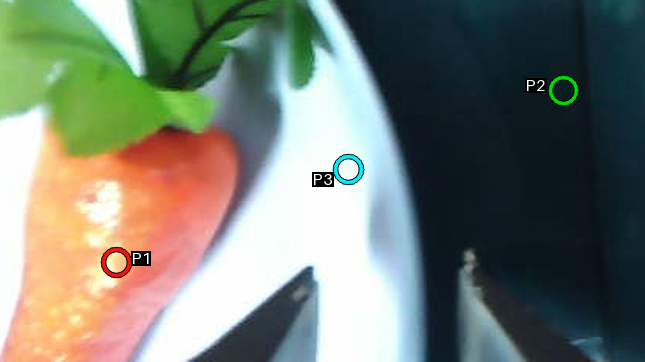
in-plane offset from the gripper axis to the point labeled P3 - 0.9cm to the left, then 1.6cm up
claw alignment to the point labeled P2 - 3.2cm to the right, then 3.5cm up
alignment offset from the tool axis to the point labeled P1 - 5.5cm to the left, then 0.1cm up
